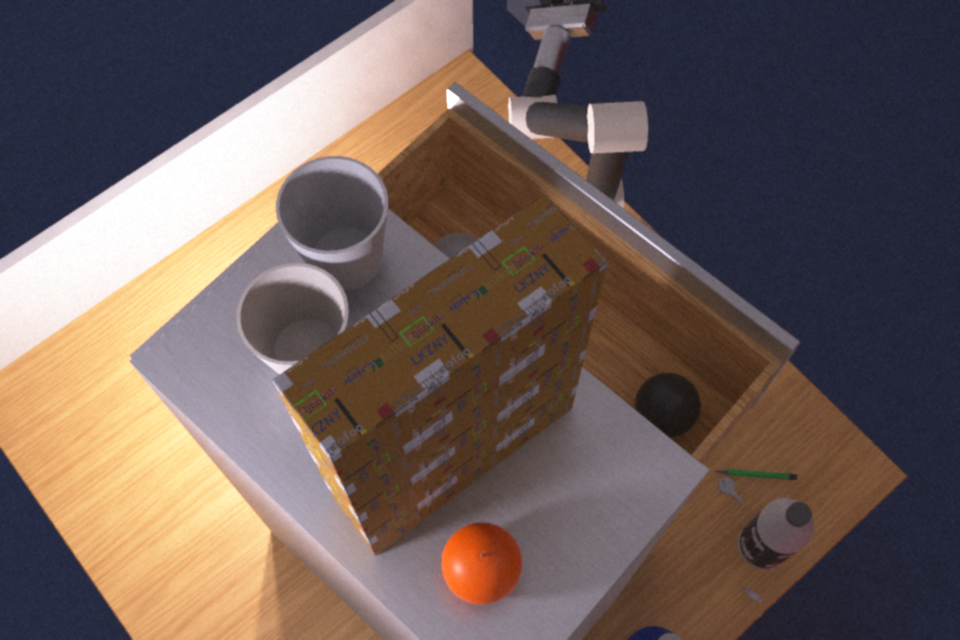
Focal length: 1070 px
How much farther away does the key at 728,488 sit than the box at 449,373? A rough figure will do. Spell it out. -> ninety-four centimetres
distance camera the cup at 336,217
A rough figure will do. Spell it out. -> ninety-five centimetres
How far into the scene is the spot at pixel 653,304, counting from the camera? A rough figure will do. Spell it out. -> one hundred four centimetres
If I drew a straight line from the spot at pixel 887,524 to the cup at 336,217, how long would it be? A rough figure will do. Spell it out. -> one hundred seventy-two centimetres
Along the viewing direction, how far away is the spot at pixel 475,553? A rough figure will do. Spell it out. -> eighty centimetres
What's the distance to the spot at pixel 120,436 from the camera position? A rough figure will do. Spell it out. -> one hundred fifty-nine centimetres
